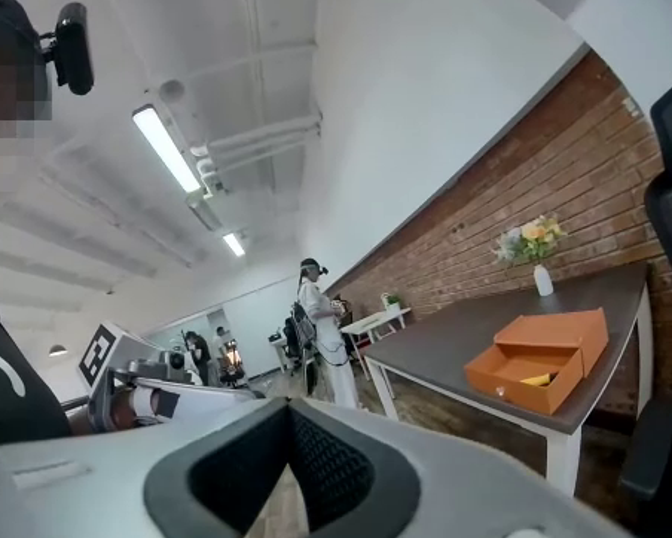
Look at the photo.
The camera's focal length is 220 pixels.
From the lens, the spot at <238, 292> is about 4.68 m away.
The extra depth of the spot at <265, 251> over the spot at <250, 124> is 2.87 m.
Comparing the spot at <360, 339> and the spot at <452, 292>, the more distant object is the spot at <360, 339>.
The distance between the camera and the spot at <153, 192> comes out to 2.37 m.
